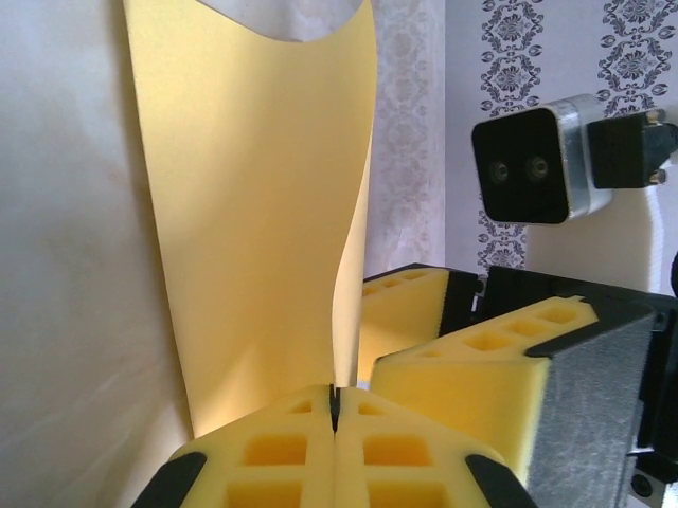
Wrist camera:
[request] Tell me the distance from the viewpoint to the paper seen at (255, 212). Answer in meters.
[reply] approximately 0.111 meters
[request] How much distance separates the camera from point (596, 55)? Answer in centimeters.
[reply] approximately 48.8 centimeters
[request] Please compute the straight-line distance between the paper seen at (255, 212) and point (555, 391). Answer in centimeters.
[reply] approximately 8.3 centimeters
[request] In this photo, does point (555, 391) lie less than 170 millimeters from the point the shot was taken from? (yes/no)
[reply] yes
